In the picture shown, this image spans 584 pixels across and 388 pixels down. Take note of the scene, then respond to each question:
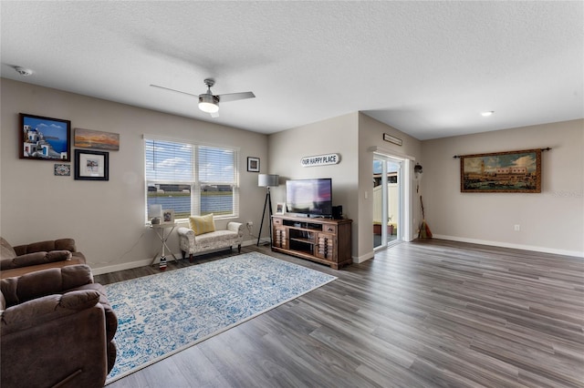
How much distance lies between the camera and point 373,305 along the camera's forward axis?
2623 mm

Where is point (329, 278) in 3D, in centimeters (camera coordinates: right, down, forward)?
(56, 125, 344)

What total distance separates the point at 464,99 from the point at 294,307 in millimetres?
3933

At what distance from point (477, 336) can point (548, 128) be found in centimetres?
530

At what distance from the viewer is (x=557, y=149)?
4754 millimetres

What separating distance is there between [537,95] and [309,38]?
363 centimetres

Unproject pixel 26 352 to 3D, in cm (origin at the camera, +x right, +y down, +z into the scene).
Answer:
(-139, 83, 121)

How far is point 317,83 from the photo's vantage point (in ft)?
10.1

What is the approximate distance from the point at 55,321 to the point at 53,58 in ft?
9.21

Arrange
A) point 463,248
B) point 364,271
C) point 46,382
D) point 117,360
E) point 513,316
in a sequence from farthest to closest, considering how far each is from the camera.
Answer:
point 463,248 > point 364,271 > point 513,316 > point 117,360 > point 46,382

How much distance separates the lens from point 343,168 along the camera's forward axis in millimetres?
4371

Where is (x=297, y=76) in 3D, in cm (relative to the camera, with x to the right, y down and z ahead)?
(7, -146, 290)

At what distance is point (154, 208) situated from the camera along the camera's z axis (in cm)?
391

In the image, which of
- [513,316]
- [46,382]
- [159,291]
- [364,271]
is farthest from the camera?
[364,271]

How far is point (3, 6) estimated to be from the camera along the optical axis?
1784 mm

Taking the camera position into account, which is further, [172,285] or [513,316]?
[172,285]

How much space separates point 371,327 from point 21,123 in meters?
4.87

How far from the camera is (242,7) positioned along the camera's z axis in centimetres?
180

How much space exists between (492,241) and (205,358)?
6.51 metres

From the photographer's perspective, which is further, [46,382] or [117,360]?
[117,360]

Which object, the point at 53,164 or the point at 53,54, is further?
the point at 53,164

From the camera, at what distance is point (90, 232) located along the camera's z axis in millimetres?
3529

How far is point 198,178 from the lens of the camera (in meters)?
4.73
